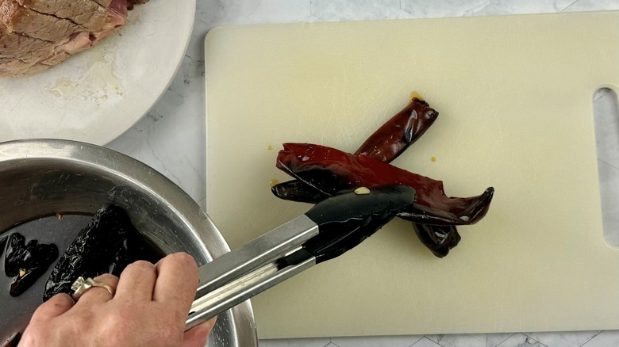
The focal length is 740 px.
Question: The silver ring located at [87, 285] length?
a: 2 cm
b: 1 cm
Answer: a

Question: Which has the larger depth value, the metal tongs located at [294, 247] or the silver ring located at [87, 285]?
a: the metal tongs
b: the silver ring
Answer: a

